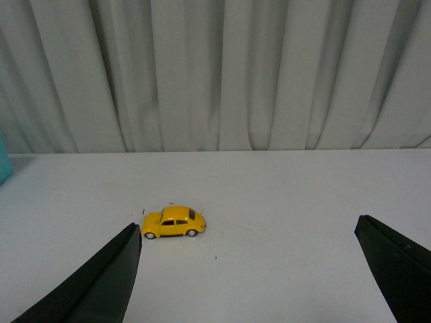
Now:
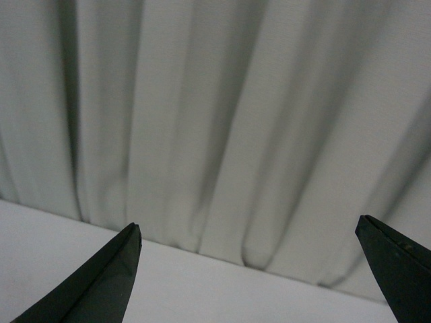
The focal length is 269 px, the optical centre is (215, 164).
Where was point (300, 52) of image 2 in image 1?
out of view
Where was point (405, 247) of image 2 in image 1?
on the gripper
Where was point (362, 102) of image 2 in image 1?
out of view
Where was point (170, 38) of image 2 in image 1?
out of view
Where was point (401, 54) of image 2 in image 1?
out of view
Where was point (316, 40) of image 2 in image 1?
out of view
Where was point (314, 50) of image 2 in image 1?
out of view
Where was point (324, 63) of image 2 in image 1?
out of view
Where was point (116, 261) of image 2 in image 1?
on the gripper
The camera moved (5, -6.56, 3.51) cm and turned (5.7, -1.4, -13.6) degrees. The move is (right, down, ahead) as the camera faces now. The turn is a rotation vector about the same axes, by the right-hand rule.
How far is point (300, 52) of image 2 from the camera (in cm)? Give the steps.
Same point in image 1: out of view, so can't triangulate
Depth by eye ≈ 31.3 cm
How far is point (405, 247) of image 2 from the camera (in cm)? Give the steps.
Same point in image 1: it moves with the camera, so can't triangulate
Depth by eye ≈ 7.7 cm
